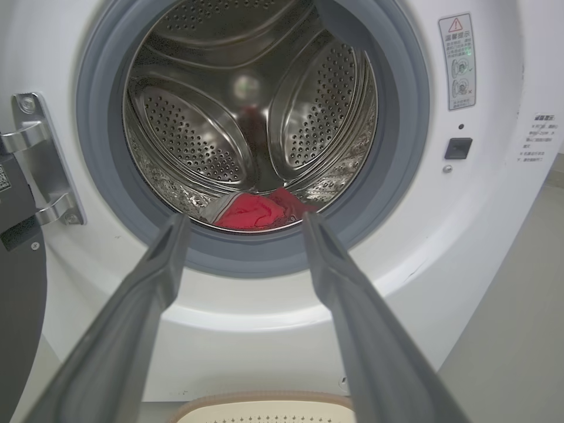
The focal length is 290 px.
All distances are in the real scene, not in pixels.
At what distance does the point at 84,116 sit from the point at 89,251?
0.545 feet

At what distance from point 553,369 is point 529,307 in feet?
0.543

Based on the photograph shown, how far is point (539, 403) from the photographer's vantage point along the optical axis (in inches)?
21.79

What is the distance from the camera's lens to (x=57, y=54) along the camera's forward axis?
8.68 inches

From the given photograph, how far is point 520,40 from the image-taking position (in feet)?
0.790

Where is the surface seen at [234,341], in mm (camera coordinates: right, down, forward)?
(-69, 186, 411)

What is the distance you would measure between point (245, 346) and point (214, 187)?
416mm

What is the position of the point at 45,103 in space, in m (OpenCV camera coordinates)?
(-0.218, -0.100, 0.239)

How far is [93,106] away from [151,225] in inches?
5.42

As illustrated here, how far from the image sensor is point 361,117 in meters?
0.665

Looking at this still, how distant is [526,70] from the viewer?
253 millimetres

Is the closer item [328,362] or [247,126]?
[328,362]

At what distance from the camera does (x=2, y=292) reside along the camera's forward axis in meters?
0.223

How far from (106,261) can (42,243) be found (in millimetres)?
91

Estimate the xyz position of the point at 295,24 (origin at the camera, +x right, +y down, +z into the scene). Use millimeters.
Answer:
(26, -364, 554)

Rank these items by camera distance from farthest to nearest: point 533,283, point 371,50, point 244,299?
point 533,283 → point 244,299 → point 371,50

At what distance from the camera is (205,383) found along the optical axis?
1.528 ft

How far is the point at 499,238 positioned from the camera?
0.354 meters

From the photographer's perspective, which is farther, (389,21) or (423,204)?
(423,204)

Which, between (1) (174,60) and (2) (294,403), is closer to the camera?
(2) (294,403)

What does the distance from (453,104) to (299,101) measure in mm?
413

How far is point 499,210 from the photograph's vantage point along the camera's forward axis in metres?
0.330

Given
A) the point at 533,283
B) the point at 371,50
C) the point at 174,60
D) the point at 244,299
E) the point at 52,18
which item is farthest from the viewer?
the point at 533,283
